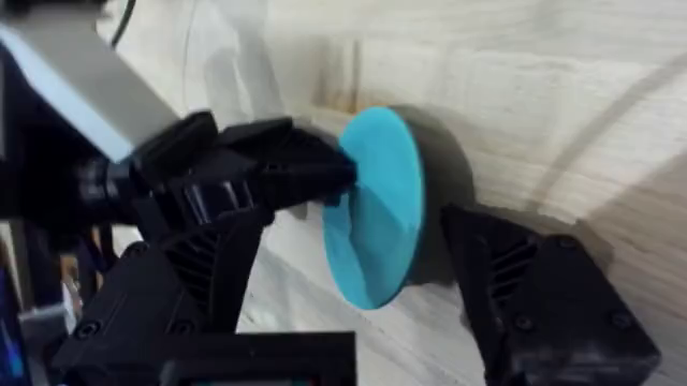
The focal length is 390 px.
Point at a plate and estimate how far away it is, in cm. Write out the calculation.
Position in the image: (375, 209)
Edge pixels: (368, 309), (379, 108)
Apparent span = √((379 − 368)² + (309 − 108)²) = 201 px
Physical span ≈ 11.0 cm
Depth = focal length × physical span ÷ apparent span = 390 × 11.0 ÷ 201 = 21.3 cm
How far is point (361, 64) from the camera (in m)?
0.248
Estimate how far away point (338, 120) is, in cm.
26.9
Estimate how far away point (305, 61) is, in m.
0.286
